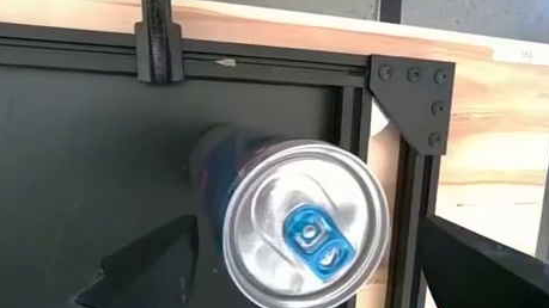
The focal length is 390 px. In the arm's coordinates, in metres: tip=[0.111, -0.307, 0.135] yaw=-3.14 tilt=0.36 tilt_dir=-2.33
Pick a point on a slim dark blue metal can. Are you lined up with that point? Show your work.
Slim dark blue metal can: pixel (294, 227)
Spot straight below the gripper: (307, 231)
Gap right in the image ≈ -0.004 m
Gap up in the image ≈ 0.001 m
Image right, in the arm's axes = (cos(yaw), sin(yaw)) = (cos(-3.14), sin(-3.14)) = (-1.000, -0.002)
Image up, in the arm's axes = (-sin(yaw), cos(yaw)) = (0.002, -1.000)
Move = gap right · image right + gap up · image up = -0.004 · (-1.000, -0.002) + 0.001 · (0.002, -1.000) = (0.004, -0.001) m
New position = tip + move = (0.111, -0.307) + (0.004, -0.001) = (0.115, -0.308) m
Distance to move = √(0.004² + (-0.001)²) = 0.004 m
Lined up (within 0.02 m)? 0.004 < 0.02, so yes
